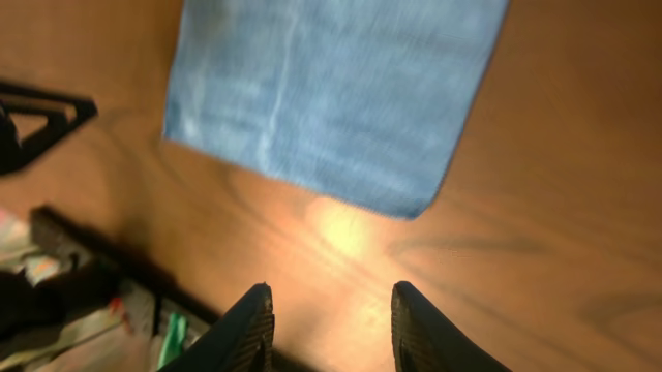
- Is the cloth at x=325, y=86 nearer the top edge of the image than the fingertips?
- Yes.
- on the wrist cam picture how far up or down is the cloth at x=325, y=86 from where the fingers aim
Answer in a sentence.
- In the wrist view, the vertical jog that puts the tool tip in line with the cloth is 1.1 inches up.
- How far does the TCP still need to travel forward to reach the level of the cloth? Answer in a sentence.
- The fingertips would draw even with the cloth after a forward move of 8.7 inches.
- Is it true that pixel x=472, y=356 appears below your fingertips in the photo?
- Yes.
